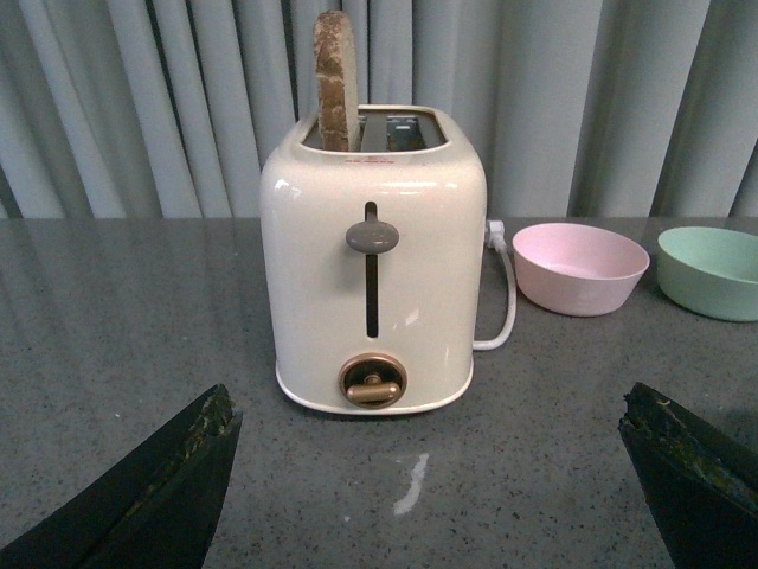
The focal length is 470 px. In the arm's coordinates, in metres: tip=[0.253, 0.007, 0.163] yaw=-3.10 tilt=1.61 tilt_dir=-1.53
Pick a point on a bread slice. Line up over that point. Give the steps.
Bread slice: pixel (334, 81)
Spot straight below the gripper: below the image
Error right in the image ≈ -0.037 m
Error up in the image ≈ 0.228 m
Image right, in the arm's axes = (cos(yaw), sin(yaw)) = (cos(-3.10), sin(-3.10)) = (-0.999, -0.042)
Image up, in the arm's axes = (-sin(yaw), cos(yaw)) = (0.042, -0.999)
Move = error right · image right + error up · image up = -0.037 · (-0.999, -0.042) + 0.228 · (0.042, -0.999) = (0.047, -0.226) m
Target = tip + move = (0.253, 0.007) + (0.047, -0.226) = (0.300, -0.219) m
Length of the move = √(0.047² + (-0.226)²) = 0.231 m
Lined up already (within 0.02 m)? 0.231 ≥ 0.02, so no
